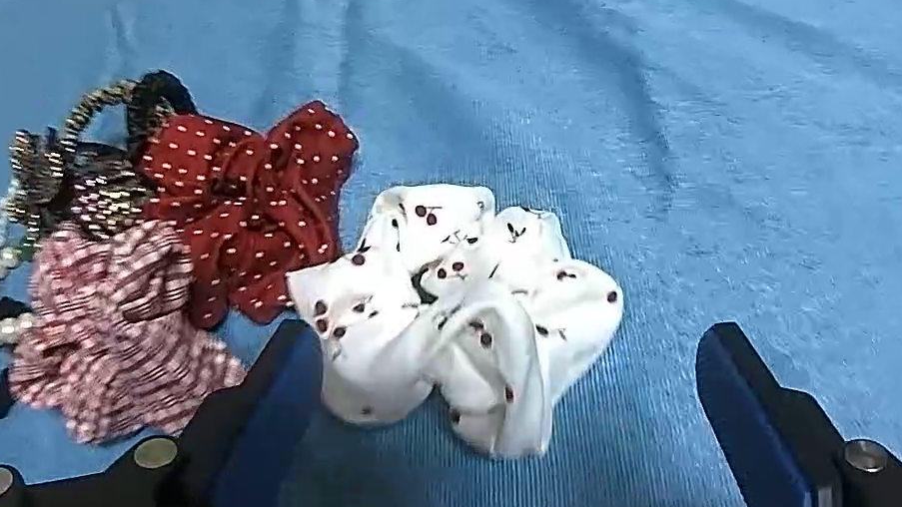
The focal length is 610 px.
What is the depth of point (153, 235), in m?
0.15
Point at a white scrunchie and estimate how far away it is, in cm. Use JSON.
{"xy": [516, 316], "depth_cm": 13.5}
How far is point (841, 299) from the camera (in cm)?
17.7
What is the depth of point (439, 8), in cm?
31.4
